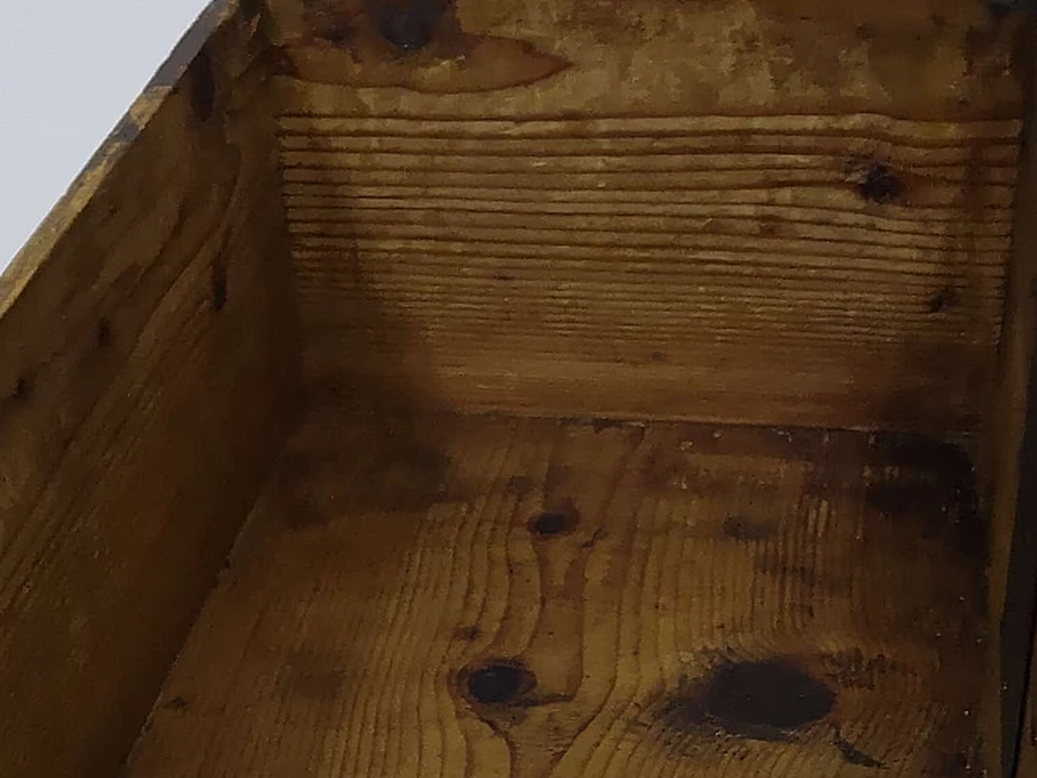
What is the depth value of pixel (26, 11)? ~971 mm
I want to know how far the crate bottom board at (585, 706) is from the camera. ~783 mm
Give an estimate of the distance between the crate bottom board at (585, 706) and pixel (448, 665). ~52 mm
Pixel (448, 665) — depth? ~806 mm
Find the distance between pixel (305, 745) and the camera. ~772 mm
Give an estimate of the distance between pixel (849, 117) and pixel (305, 745). ~294 mm
How far away from the viewer does pixel (849, 117) sit? ~847 mm
